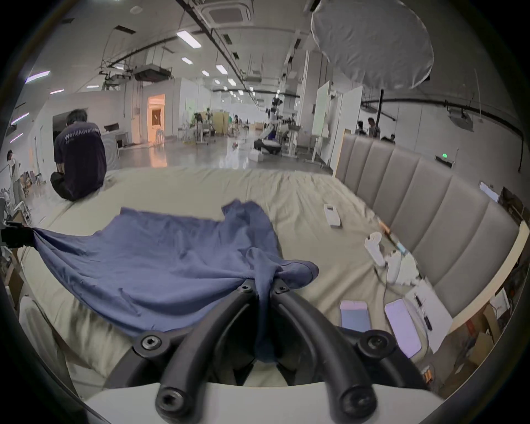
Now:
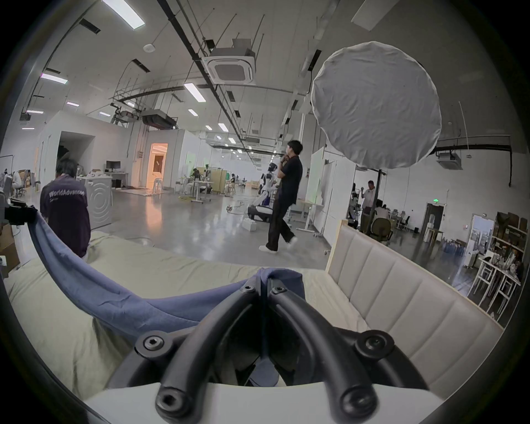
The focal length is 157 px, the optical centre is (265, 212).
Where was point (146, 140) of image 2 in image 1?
[142, 96]
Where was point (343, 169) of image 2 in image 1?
[349, 104]
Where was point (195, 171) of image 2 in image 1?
[197, 114]
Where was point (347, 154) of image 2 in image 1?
[348, 74]
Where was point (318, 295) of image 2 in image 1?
[326, 189]
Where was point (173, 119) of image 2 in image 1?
[167, 70]
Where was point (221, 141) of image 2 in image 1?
[220, 85]
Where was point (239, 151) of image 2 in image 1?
[240, 92]
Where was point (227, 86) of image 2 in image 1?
[222, 30]
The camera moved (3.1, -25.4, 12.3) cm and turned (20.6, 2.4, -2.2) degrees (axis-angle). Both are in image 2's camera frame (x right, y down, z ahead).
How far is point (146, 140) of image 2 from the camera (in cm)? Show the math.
Same point in image 1: (142, 96)
Lens distortion: too large to triangulate
Depth: about 572.2 cm
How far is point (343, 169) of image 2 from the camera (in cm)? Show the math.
Same point in image 1: (349, 104)
Lens distortion: too large to triangulate
Depth: about 270.3 cm
